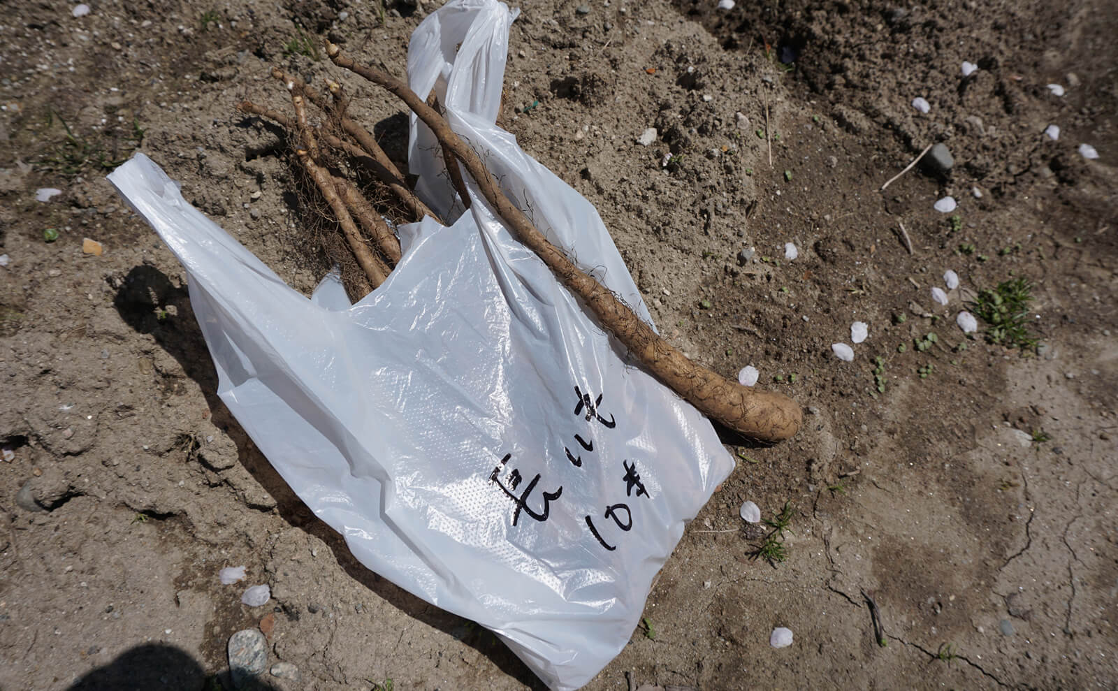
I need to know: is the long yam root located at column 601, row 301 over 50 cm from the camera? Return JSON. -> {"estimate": false}
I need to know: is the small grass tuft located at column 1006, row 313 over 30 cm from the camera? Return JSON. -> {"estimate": true}
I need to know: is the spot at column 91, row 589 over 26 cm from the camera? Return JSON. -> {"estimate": true}
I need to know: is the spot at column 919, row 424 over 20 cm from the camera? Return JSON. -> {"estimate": true}
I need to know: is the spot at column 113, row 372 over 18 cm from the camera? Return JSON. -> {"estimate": true}
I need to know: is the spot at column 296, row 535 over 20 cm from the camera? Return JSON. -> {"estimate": true}
